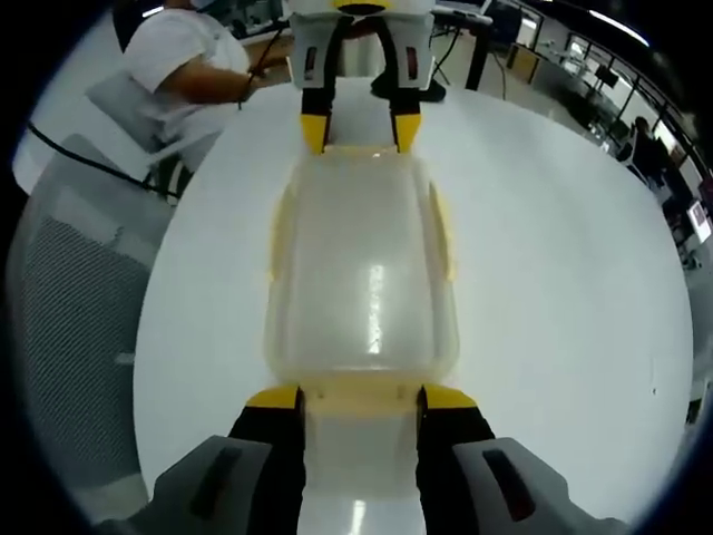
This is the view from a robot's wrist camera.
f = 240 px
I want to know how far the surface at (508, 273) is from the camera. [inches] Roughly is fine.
6
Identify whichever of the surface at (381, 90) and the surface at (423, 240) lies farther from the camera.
surface at (381, 90)
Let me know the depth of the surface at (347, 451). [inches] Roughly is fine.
4
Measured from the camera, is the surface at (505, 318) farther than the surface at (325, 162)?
no
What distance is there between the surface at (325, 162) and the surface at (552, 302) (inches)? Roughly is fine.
9
